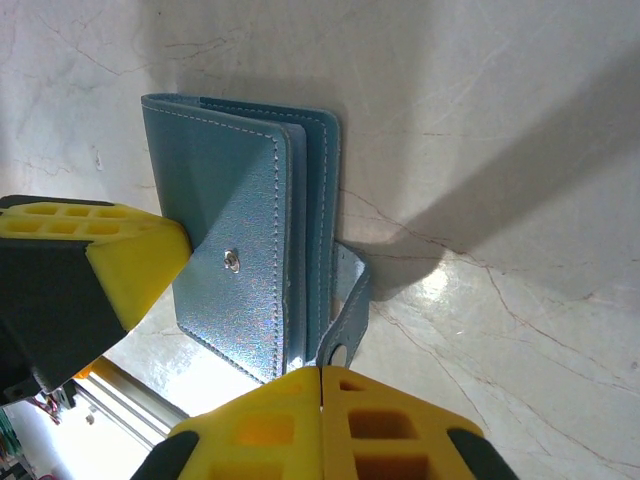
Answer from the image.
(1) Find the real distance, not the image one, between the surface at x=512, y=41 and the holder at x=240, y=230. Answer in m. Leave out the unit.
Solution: 0.092
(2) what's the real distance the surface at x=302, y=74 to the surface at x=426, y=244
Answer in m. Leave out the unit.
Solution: 0.062
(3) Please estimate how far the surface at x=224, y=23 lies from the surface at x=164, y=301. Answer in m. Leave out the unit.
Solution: 0.149
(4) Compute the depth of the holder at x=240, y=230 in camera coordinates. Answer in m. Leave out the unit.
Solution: 0.132
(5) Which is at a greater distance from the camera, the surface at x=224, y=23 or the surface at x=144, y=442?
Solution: surface at x=144, y=442
